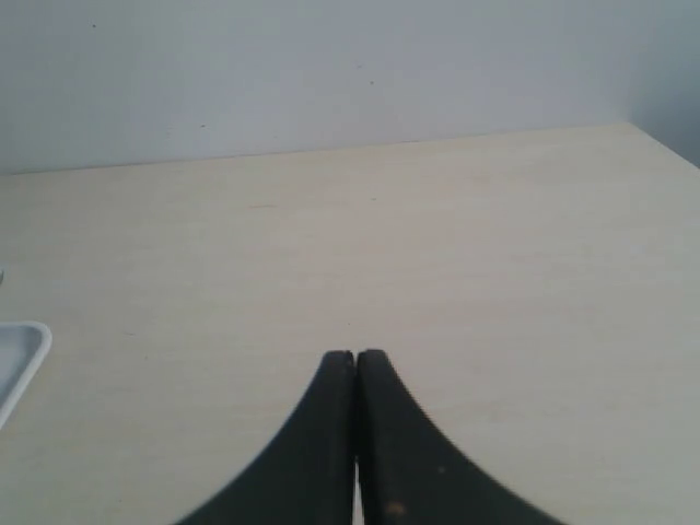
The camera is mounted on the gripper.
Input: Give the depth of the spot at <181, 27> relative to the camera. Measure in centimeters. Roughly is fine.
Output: 59
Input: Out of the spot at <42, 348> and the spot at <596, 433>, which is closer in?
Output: spot at <596, 433>
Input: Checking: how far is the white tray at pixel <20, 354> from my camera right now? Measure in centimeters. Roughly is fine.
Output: 39
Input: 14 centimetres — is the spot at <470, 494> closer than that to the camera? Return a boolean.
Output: true
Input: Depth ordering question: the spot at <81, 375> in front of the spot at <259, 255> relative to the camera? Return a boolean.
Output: true
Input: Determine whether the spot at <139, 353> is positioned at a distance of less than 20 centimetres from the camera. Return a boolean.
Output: false
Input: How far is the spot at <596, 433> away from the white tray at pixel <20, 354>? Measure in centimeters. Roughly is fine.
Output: 39
